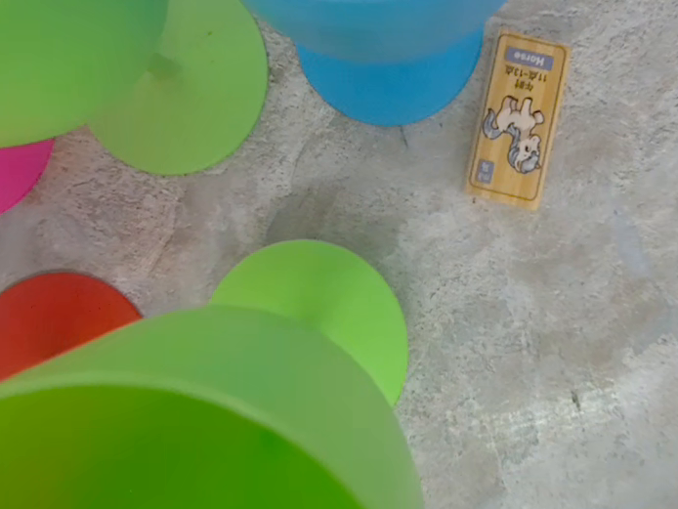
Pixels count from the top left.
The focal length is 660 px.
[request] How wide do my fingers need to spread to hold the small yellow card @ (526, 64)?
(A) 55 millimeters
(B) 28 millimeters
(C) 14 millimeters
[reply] (B)
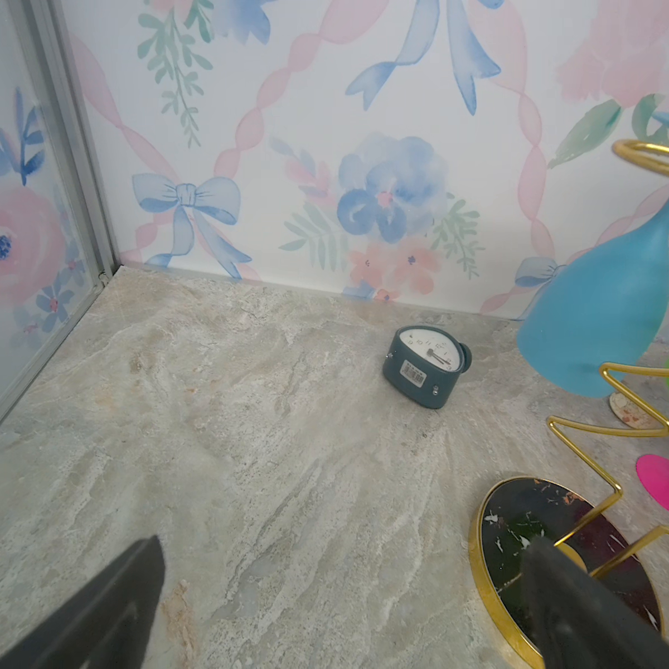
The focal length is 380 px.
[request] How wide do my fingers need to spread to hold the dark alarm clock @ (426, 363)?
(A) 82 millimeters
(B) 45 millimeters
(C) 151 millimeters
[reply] (A)
